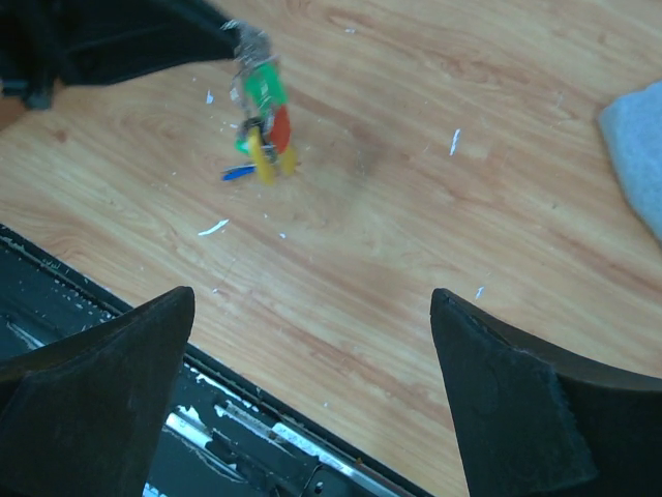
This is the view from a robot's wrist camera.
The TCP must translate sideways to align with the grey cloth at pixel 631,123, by 26.4 cm right.
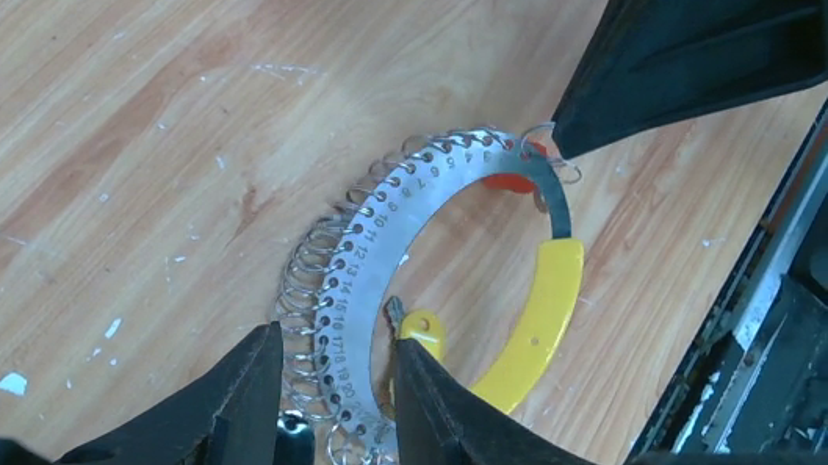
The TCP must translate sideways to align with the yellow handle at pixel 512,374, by 6.6 cm right.
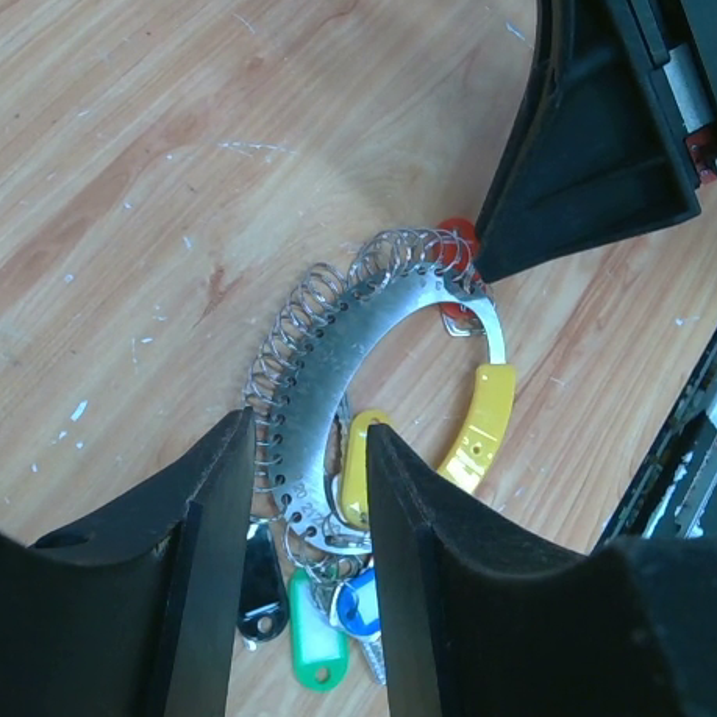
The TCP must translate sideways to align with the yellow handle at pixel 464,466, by 6.4 cm right.
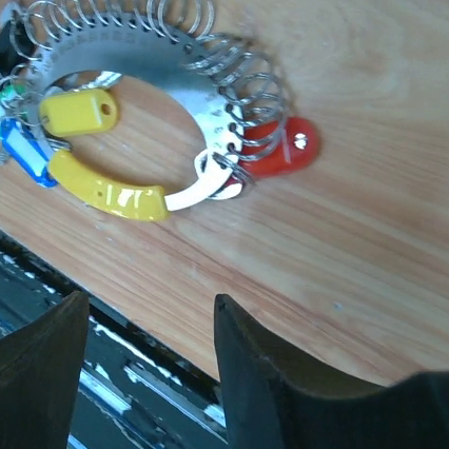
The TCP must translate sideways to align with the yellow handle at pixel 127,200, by 1.4 cm left.
